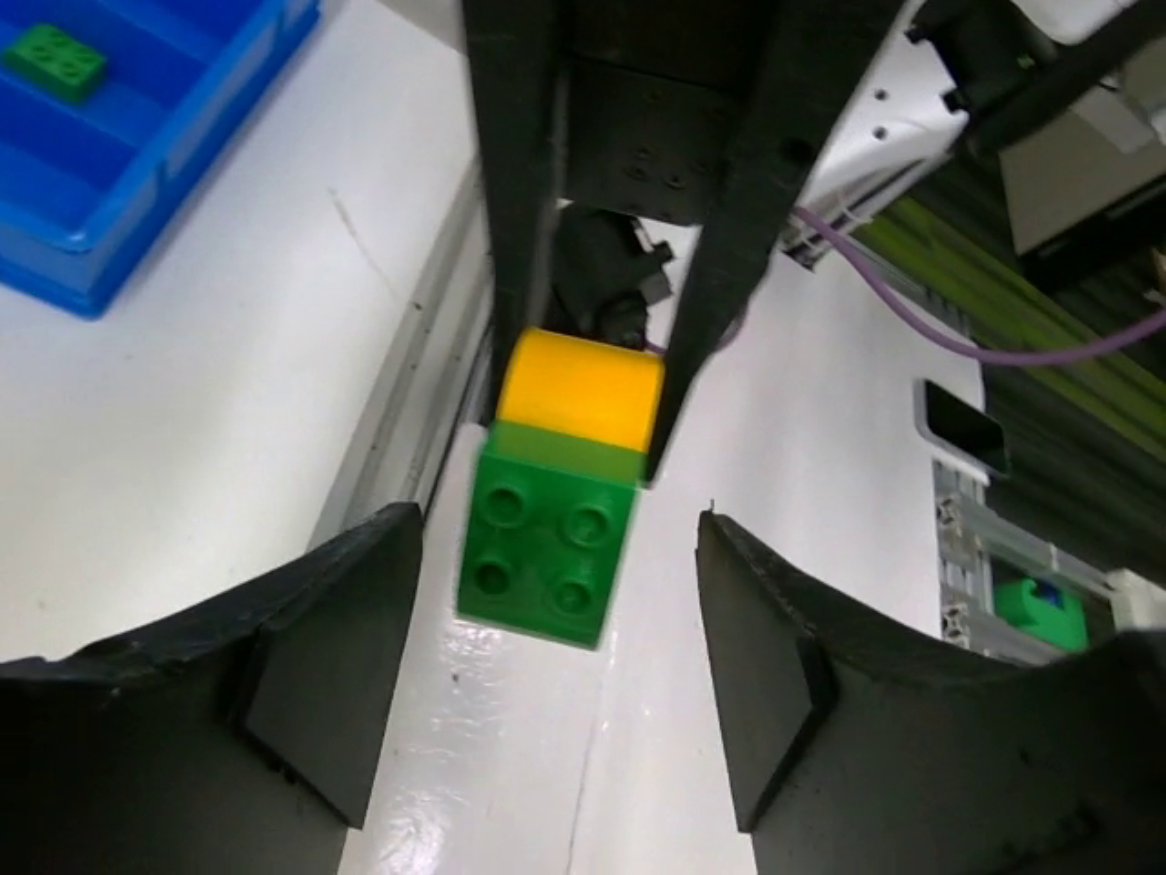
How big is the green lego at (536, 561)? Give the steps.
Real span ≈ 4.1 cm
Edge pixels: (519, 630), (568, 436)
Span in pixels = √((568 − 519)² + (630 − 436)²) = 200 px
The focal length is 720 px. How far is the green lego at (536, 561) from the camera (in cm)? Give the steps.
Distance from the camera = focal length × real span / span in pixels = 720 × 4.1 / 200 = 14.8 cm
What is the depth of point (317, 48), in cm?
56.7
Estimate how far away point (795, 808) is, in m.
0.080
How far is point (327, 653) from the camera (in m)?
0.098
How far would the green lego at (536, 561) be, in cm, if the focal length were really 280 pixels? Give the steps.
Distance from the camera = focal length × real span / span in pixels = 280 × 4.1 / 200 = 5.7 cm
